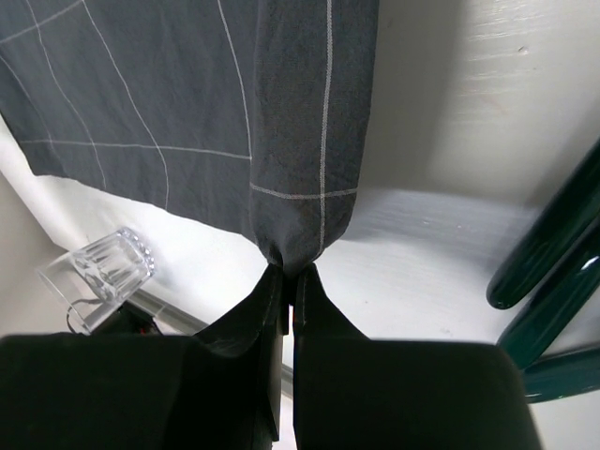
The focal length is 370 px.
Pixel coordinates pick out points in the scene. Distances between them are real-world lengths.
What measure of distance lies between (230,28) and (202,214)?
13.2 cm

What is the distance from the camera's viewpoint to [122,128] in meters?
0.260

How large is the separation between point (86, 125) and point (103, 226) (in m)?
0.191

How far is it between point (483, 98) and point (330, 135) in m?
0.049

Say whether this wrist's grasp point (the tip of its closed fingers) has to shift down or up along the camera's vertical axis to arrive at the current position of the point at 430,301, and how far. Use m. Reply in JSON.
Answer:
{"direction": "down", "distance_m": 0.020}

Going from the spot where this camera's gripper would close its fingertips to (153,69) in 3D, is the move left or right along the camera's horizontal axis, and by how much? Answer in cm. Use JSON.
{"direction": "left", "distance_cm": 8.0}

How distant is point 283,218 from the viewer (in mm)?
134

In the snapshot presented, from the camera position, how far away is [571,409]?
16.1 centimetres

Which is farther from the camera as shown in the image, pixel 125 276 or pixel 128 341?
pixel 125 276

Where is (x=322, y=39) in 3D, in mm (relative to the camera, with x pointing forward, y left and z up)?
(112, -4, 56)

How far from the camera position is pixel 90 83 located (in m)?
0.253

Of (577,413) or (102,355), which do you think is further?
(577,413)

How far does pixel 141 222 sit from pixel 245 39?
0.262 meters

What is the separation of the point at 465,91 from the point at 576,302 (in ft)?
0.266

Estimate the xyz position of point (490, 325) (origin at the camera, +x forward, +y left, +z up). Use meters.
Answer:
(0.164, -0.082, -0.047)

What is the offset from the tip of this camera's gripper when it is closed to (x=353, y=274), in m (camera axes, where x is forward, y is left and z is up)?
(0.055, -0.031, -0.010)

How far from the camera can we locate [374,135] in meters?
0.146

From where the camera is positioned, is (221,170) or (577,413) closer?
(577,413)

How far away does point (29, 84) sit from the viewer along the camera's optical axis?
0.321m

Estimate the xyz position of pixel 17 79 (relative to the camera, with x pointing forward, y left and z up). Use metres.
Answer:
(0.328, 0.263, 0.129)

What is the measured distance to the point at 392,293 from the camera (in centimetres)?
19.3

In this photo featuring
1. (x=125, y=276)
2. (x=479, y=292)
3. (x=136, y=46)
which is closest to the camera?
(x=479, y=292)

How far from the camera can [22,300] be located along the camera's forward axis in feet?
2.416

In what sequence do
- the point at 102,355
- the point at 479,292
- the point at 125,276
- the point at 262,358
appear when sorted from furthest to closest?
the point at 125,276
the point at 479,292
the point at 262,358
the point at 102,355

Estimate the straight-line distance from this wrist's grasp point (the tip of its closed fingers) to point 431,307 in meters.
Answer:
0.077

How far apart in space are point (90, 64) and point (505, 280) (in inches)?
10.69

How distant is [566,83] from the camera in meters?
0.100
